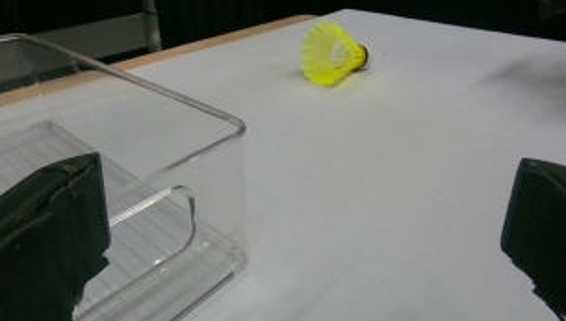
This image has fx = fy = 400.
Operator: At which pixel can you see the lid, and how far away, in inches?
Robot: lid not visible
